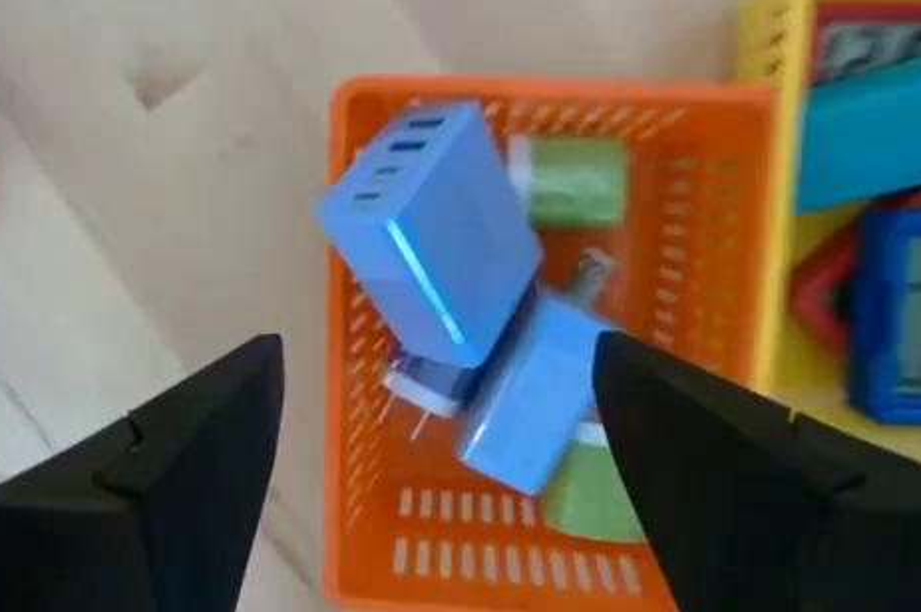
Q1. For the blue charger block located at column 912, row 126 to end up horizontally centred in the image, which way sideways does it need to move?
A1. left

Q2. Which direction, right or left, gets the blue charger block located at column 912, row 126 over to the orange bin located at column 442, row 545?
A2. left

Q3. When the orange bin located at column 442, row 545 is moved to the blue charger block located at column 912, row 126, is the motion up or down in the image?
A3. up

